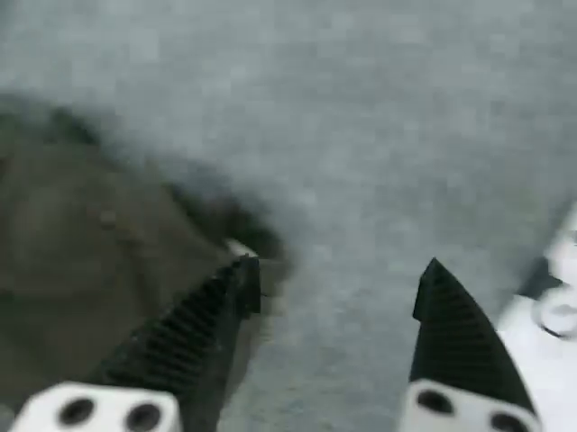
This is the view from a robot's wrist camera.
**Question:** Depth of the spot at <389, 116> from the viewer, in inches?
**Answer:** 7.5 inches.

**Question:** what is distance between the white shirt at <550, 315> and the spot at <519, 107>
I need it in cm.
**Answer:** 10.6 centimeters.

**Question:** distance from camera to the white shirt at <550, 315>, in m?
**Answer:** 0.209 meters.

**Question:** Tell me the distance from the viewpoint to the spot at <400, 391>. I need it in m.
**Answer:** 0.236 meters.

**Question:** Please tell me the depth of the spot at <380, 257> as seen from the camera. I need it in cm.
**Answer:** 21.1 centimeters.

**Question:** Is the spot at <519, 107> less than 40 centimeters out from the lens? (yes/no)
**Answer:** Yes.

